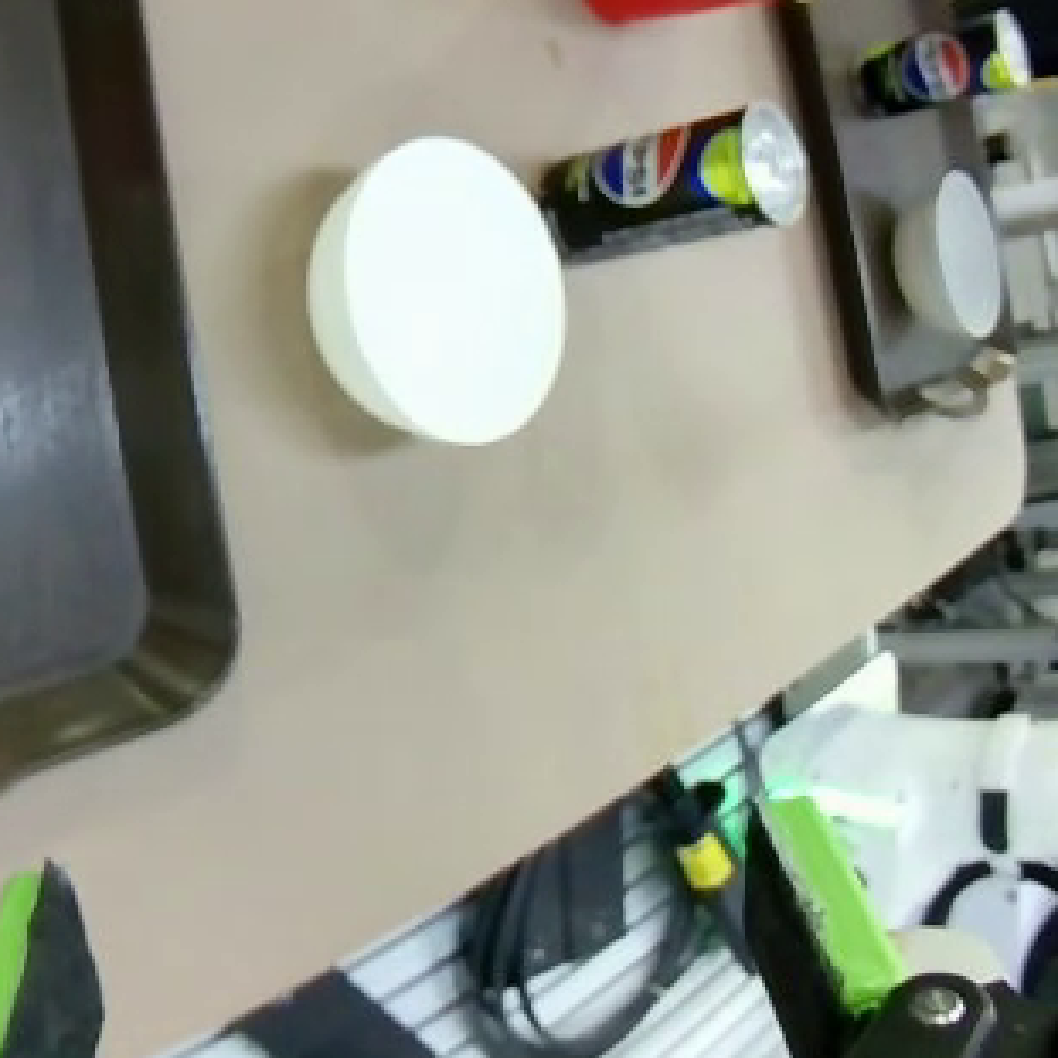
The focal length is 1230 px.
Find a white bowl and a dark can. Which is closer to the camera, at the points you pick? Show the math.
White bowl: at (437, 267), depth ≈ 44.5 cm
Dark can: at (981, 59), depth ≈ 73.4 cm
Compare the depths: 44.5 < 73.4
Closer: white bowl
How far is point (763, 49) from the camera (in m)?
0.731
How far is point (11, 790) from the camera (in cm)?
36.2
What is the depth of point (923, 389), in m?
0.819
